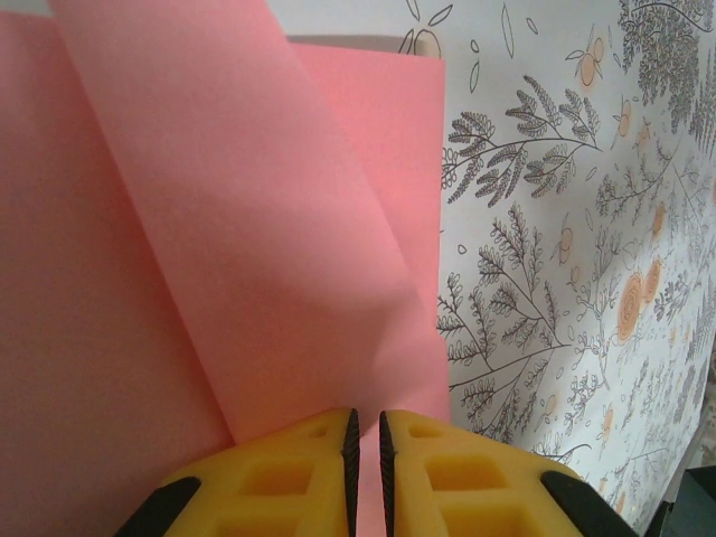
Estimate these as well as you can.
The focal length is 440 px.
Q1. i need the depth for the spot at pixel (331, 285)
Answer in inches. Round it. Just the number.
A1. 3

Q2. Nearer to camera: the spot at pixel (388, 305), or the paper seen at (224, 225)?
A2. paper seen at (224, 225)

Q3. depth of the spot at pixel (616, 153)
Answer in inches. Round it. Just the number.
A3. 7

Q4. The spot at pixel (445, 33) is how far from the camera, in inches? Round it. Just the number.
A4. 4

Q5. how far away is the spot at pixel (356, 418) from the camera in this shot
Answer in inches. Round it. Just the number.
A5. 3

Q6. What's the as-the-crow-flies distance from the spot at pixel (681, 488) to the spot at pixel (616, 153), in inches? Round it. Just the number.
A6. 5

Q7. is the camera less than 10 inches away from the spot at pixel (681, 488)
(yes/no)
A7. yes

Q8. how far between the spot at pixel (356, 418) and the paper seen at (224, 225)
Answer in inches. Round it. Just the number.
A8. 2

